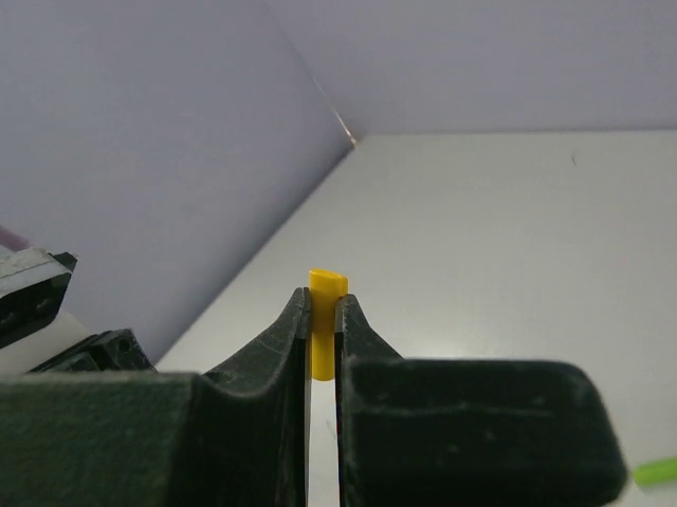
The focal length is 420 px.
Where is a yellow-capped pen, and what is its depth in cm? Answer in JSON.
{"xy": [328, 285], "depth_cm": 14.1}
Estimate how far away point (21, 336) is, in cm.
21.0
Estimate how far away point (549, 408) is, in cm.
3.5
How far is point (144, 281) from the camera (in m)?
0.75
